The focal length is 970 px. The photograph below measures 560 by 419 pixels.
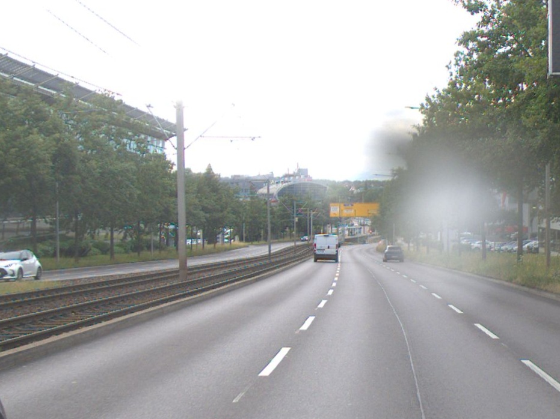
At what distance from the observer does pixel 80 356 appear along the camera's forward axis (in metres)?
12.8

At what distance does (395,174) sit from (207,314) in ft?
197

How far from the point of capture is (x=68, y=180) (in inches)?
2736

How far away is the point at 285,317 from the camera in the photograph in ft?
63.4

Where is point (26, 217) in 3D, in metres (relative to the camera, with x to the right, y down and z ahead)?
(-17.75, 0.54, 71.57)

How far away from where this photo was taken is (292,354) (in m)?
13.2

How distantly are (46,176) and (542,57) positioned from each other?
46.9 metres

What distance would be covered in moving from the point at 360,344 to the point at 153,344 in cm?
299

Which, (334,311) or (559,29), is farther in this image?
(334,311)

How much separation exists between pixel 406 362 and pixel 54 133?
60966mm

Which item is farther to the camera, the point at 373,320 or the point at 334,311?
the point at 334,311

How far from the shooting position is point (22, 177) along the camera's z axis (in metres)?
61.2

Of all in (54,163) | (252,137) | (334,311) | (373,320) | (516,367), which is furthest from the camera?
(54,163)

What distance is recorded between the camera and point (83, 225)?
80.9m

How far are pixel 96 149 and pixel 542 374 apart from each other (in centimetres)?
7328

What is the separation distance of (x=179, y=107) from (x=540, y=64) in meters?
22.0

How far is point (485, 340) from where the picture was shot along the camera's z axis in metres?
15.2

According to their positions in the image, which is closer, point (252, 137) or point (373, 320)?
point (373, 320)

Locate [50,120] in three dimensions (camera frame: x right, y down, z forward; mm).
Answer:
(-15545, -5757, 69398)

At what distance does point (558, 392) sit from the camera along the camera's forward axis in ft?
31.8

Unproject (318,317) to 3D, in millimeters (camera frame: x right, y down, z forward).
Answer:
(779, 2085, 19568)

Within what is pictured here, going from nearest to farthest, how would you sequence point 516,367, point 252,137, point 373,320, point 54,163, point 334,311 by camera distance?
point 516,367 → point 373,320 → point 334,311 → point 252,137 → point 54,163

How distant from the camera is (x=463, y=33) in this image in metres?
30.9
